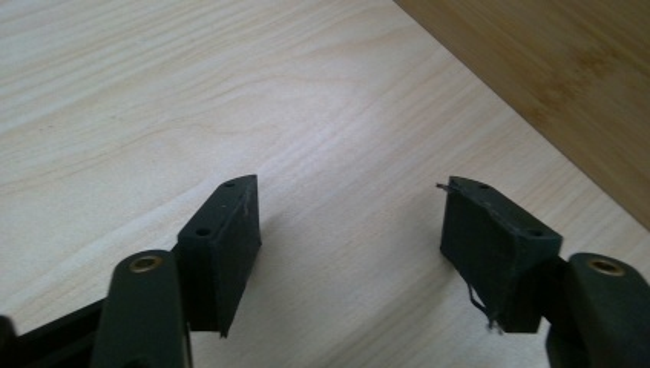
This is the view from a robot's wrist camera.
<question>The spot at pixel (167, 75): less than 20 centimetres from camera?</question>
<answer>Yes</answer>
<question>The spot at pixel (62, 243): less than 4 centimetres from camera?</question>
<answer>No</answer>
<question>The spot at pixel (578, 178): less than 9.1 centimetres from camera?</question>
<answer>No</answer>
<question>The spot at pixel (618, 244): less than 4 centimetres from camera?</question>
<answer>No</answer>
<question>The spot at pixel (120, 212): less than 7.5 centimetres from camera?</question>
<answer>No</answer>
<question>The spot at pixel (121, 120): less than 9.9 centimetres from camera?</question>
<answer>No</answer>
